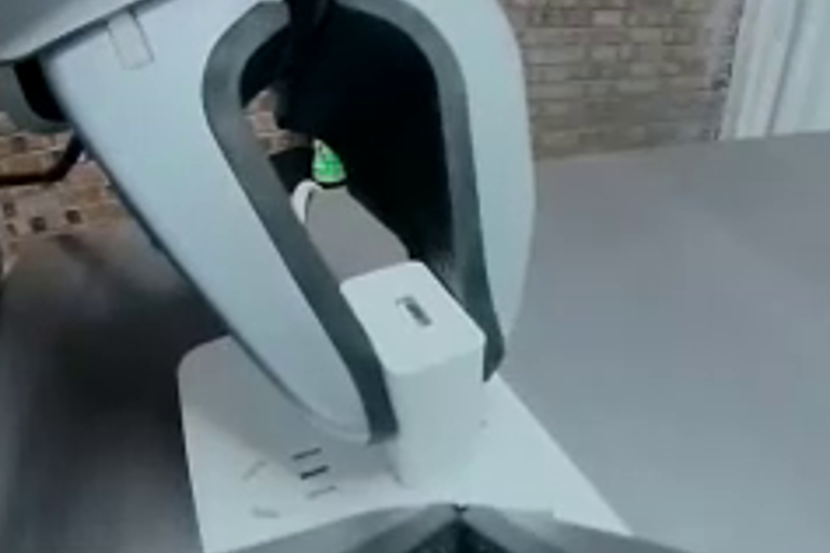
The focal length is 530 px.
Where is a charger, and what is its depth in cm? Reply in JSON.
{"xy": [411, 323], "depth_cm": 11.4}
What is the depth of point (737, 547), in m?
0.12
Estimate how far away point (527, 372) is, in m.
0.18
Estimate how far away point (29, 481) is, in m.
0.14
